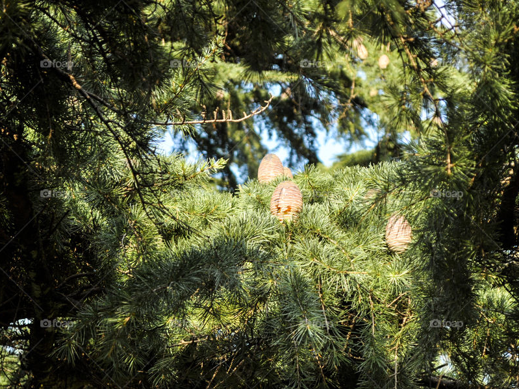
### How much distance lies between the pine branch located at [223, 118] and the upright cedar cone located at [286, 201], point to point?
My estimate is 27 cm.

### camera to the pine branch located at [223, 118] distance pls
163 cm.

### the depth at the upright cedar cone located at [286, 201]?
It's 181 cm away.

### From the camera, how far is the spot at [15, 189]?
Roughly 158 cm from the viewpoint.

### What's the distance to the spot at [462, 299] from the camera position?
Estimated at 144 cm.

